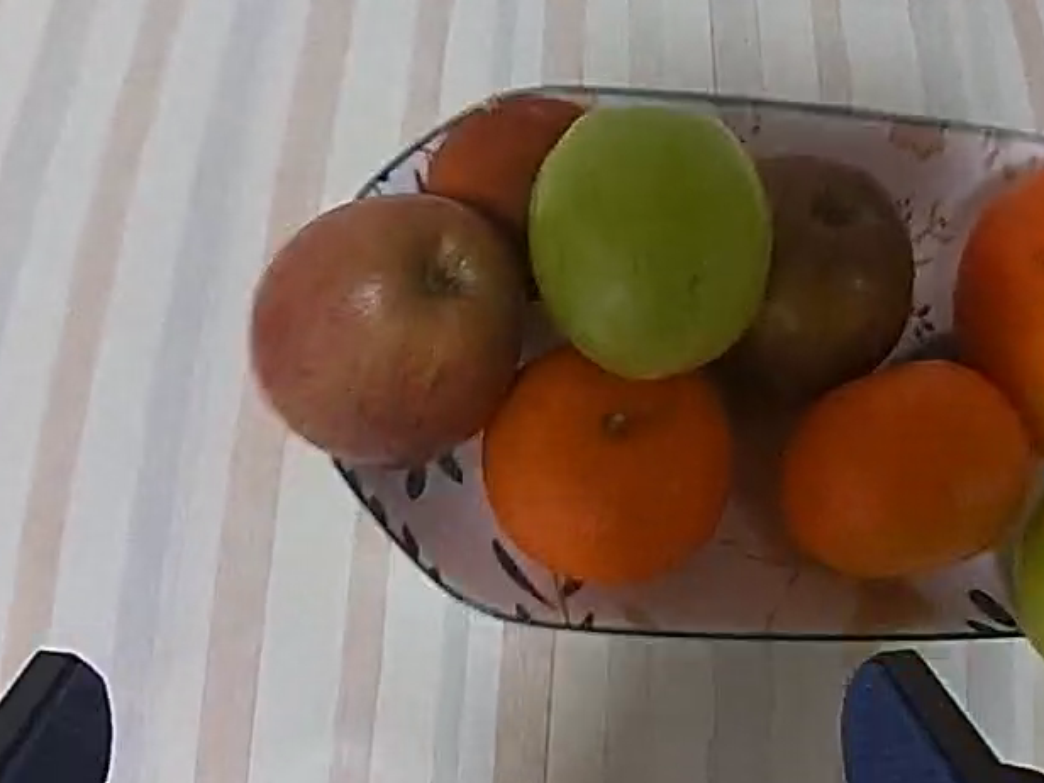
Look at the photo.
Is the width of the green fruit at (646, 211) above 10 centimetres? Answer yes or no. No
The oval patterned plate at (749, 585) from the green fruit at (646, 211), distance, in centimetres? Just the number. 11
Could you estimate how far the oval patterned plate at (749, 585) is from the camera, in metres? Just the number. 0.26
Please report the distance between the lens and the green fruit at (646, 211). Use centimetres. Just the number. 21
